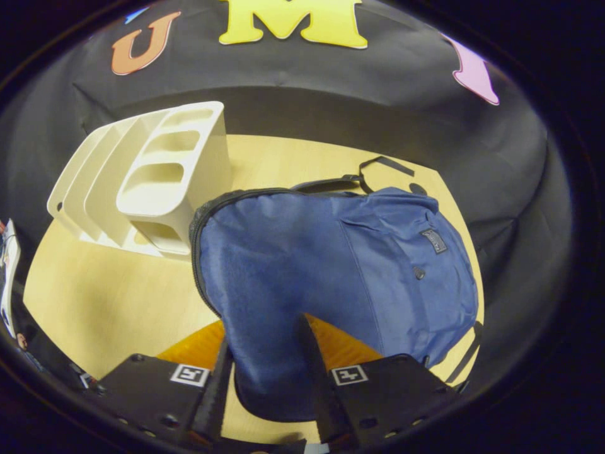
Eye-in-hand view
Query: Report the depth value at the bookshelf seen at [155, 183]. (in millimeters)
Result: 224
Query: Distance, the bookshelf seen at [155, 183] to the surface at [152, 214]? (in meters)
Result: 0.081
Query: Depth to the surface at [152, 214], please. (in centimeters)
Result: 17.8
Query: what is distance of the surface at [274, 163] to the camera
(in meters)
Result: 0.490
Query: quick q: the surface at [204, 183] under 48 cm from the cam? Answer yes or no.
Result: Yes.
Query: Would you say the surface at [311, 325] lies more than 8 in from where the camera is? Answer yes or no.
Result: No.
